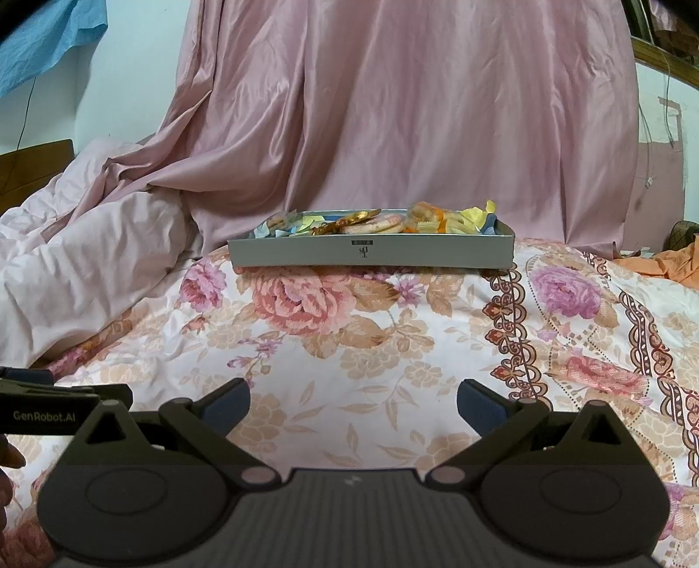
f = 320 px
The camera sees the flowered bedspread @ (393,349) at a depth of 0.324 metres.
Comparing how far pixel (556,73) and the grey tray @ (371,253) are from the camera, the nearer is the grey tray @ (371,253).
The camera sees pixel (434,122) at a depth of 0.543 metres.
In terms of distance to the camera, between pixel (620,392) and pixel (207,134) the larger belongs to pixel (207,134).
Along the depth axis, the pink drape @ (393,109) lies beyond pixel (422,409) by 0.329 metres.
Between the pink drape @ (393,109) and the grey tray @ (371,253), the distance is 0.429 metres.
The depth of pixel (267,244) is 0.373 metres.
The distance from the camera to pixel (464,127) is 0.532 metres.
